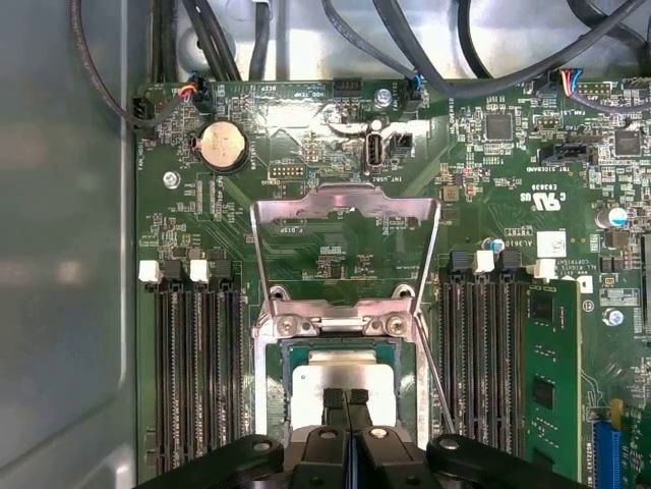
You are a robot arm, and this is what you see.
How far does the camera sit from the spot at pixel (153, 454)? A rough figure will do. 17 centimetres
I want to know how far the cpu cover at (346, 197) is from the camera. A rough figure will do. 17 centimetres
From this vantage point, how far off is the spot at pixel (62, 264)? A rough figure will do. 13 centimetres
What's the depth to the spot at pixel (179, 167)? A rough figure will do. 18 centimetres
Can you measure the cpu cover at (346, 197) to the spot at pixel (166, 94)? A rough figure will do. 9 centimetres
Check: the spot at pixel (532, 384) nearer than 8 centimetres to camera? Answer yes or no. no
